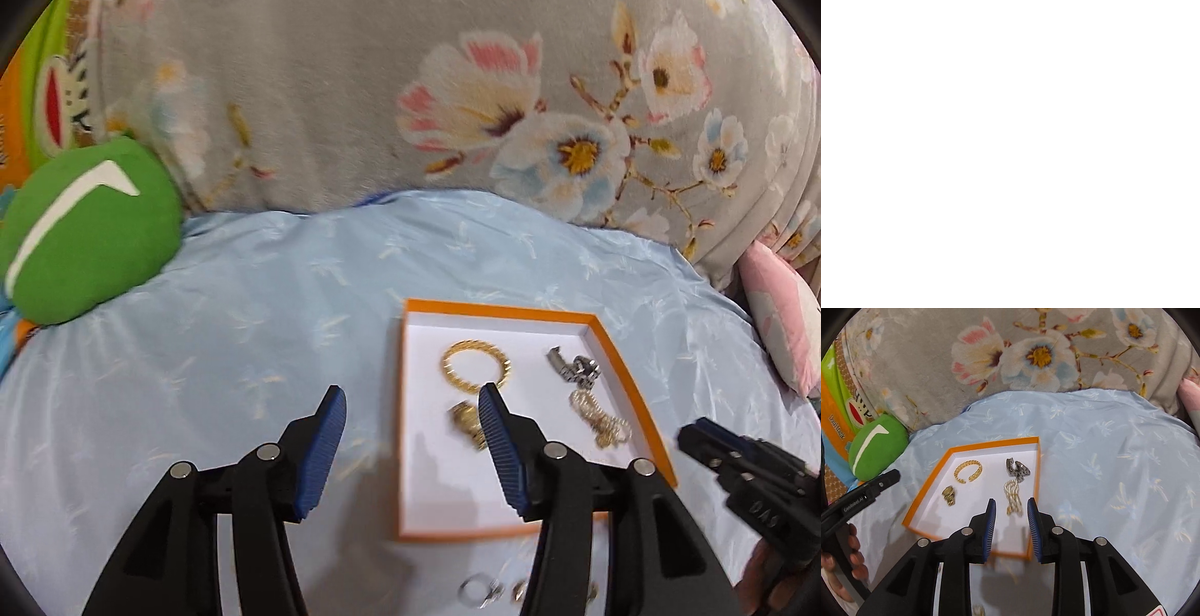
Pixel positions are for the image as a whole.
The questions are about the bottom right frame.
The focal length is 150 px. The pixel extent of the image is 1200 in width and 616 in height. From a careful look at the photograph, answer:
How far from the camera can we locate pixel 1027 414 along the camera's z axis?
340 mm

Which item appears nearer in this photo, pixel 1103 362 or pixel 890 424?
pixel 1103 362

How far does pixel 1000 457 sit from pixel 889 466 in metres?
0.502

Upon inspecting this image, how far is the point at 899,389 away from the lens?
0.372 m

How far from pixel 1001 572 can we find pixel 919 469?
330mm

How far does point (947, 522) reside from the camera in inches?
8.11

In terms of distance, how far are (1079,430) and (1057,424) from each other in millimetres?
50

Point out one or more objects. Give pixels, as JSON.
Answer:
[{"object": "gold bracelet", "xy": [967, 471]}, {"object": "orange tray", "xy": [1035, 474]}]

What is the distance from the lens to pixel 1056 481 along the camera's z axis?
217 mm

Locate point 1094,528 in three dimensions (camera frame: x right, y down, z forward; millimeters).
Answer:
(100, 74, 145)

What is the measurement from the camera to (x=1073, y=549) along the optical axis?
0.060 m

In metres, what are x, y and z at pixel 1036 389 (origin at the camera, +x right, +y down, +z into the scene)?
(0.073, -0.230, 0.385)

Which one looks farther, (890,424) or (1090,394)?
(890,424)

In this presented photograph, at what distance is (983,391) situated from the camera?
1.354 feet

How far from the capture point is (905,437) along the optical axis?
51.3 cm

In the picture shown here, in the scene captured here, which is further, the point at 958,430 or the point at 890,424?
the point at 890,424

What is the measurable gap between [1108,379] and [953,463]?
0.489 metres

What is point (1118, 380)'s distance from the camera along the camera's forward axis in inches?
11.44
